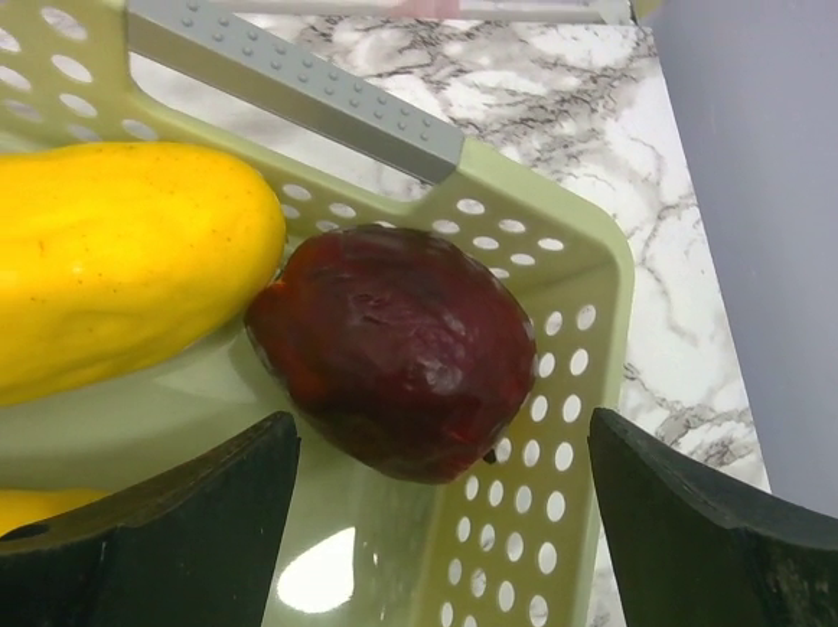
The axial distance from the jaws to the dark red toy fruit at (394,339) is 1.1 cm.
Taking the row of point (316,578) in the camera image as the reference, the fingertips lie above it.
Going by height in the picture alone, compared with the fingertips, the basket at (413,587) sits lower.
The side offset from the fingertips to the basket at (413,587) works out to 1.3 cm to the left.
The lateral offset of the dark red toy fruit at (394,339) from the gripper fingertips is 1.1 cm to the left.
